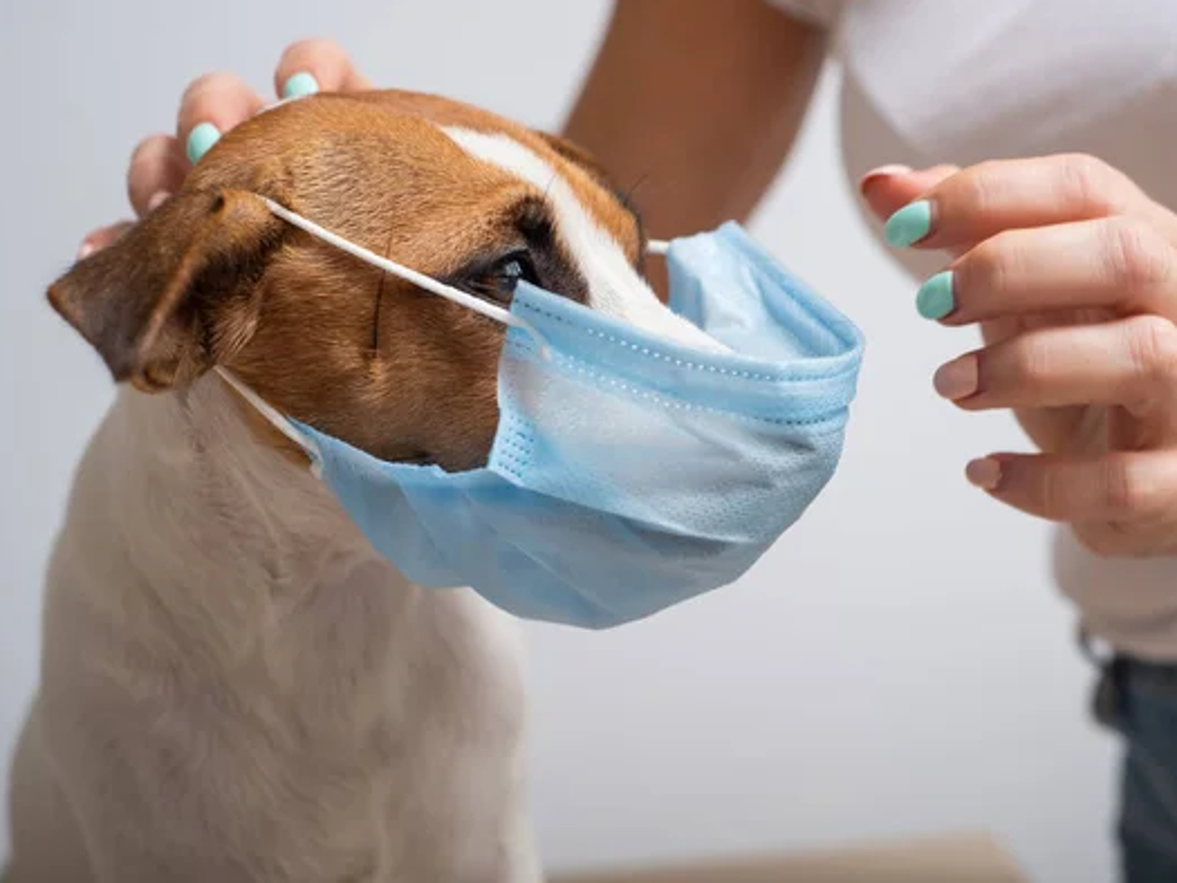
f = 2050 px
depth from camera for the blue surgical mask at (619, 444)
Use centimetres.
44.1

